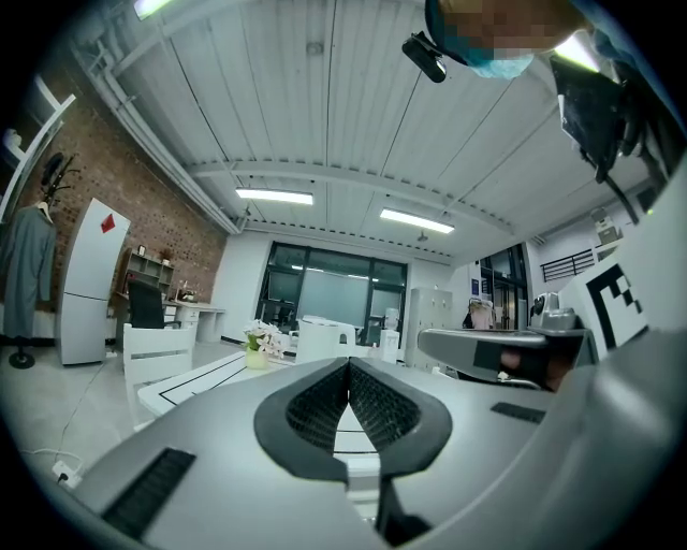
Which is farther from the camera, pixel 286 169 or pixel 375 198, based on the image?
pixel 375 198

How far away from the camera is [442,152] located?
54.72 inches

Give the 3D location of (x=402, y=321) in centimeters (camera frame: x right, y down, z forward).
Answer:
(137.8, 113.0, 385.6)

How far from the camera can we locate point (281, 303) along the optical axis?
368.2cm

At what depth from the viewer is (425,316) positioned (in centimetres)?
321.1

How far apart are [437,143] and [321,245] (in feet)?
10.334

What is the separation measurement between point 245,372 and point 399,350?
3679 millimetres

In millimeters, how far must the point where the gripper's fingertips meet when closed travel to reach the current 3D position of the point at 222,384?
565

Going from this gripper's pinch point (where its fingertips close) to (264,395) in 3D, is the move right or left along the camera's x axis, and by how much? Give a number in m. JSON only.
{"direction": "left", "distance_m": 0.061}

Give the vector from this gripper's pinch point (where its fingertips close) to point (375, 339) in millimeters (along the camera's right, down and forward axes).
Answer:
(677, 1486, 3636)

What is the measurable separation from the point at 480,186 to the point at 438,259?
2.495 metres

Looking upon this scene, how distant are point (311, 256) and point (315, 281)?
675 mm

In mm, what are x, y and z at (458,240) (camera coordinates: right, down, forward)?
(2435, -798, 3071)

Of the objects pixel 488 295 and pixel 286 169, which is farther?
pixel 488 295

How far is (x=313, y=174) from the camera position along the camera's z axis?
1.860m

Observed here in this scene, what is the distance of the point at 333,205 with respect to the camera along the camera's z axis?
277.3cm

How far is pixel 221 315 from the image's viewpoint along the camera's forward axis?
312.6 cm

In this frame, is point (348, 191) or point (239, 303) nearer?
point (348, 191)

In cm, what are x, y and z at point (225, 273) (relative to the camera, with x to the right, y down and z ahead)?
(-288.2, -7.9, 333.5)

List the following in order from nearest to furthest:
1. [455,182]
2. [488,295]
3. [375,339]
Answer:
[455,182] → [375,339] → [488,295]

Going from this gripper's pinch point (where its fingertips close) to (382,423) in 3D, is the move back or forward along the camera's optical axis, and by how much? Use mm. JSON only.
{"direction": "back", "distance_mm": 22}

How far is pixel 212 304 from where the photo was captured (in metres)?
3.126

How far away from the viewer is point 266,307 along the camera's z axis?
364.1 centimetres

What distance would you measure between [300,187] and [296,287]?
226.1cm

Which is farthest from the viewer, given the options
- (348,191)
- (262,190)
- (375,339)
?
(375,339)

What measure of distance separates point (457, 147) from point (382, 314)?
11.589 feet

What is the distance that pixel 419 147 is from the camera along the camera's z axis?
1424 millimetres
